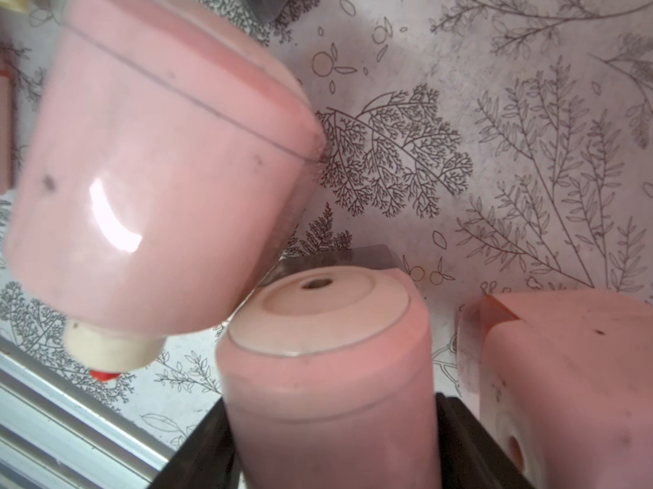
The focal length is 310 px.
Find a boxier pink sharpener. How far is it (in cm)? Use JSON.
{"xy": [619, 402], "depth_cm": 7.4}
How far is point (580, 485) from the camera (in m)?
0.072
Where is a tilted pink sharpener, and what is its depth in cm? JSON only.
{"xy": [158, 159], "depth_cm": 5.6}
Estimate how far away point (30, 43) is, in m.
0.139
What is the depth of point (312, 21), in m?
0.131
